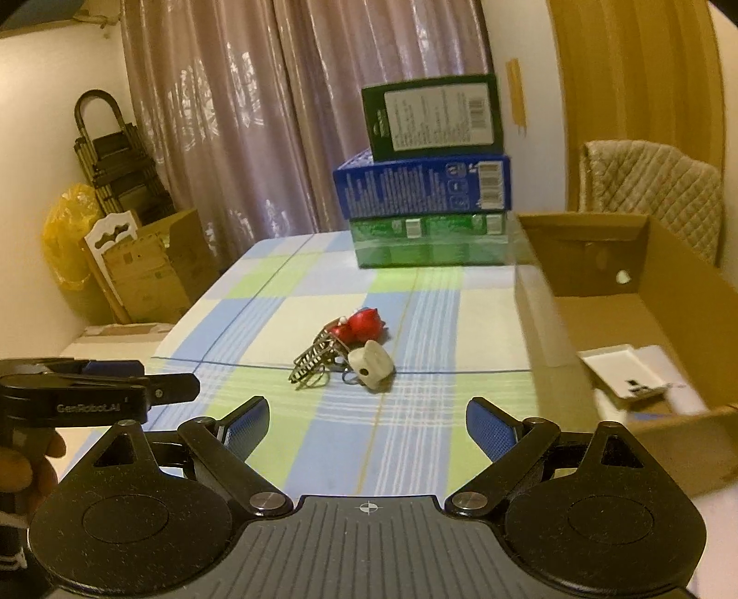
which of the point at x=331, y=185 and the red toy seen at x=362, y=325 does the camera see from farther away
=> the point at x=331, y=185
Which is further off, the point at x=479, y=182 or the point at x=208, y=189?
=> the point at x=208, y=189
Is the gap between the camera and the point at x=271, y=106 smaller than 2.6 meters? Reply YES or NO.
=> YES
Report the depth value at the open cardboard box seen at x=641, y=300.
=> 0.395 meters
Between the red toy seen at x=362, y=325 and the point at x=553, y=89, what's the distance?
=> 0.678 meters
